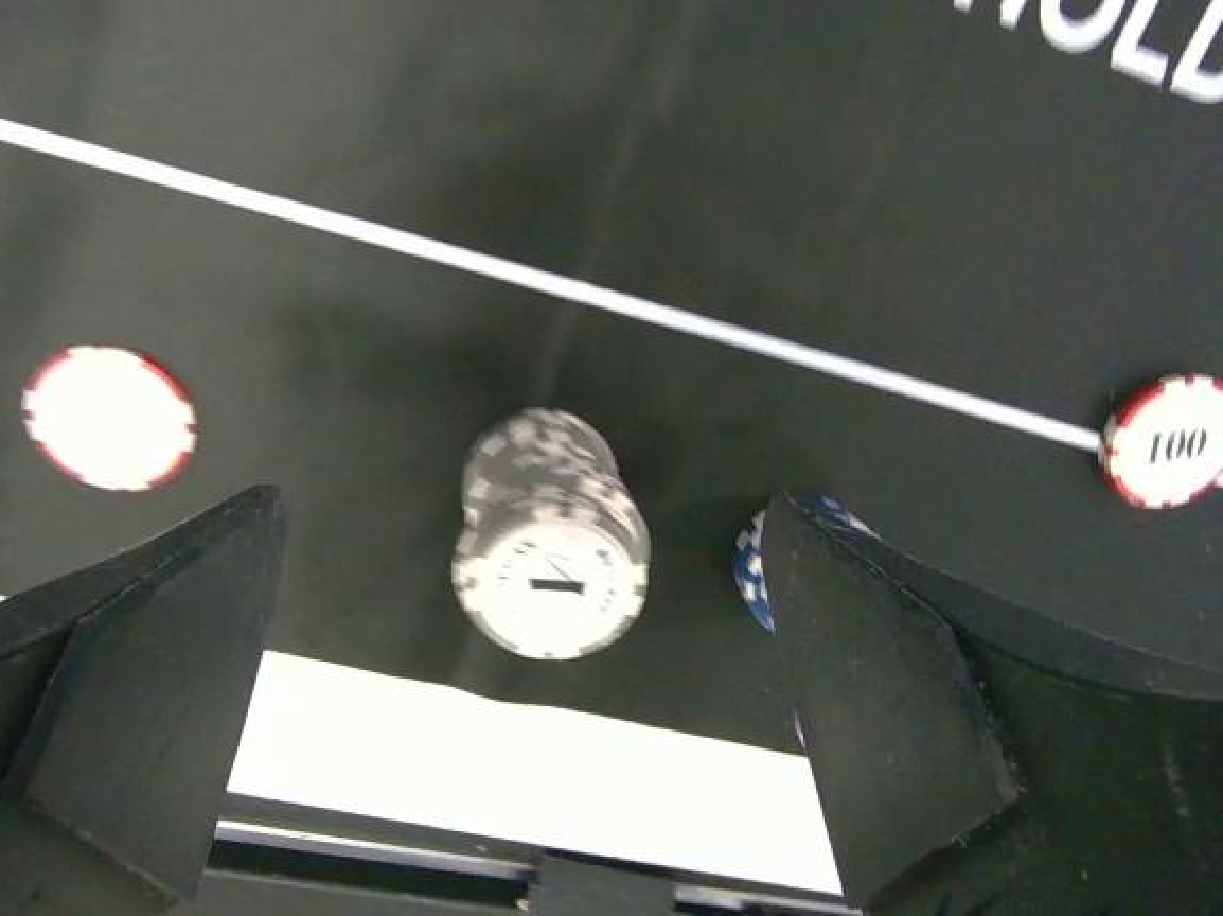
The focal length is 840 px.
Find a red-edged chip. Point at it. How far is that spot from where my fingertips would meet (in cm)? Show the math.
Where the fingertips would meet: pixel (523, 509), depth: about 14.9 cm
Red-edged chip: pixel (109, 416), depth: about 21.7 cm
Forward = object depth - fingertip depth = 21.7 - 14.9 = 6.8 cm
Right of the fingertips: about -11.0 cm
Down from the fingertips: about -1.5 cm
Total distance = sqrt(forward^2 + right^2 + down^2) = sqrt(6.8^2 + (-11.0)^2 + (-1.5)^2) = 13.0 cm
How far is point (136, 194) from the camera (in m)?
0.20
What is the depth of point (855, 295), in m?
0.22
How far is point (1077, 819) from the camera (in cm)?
6.4
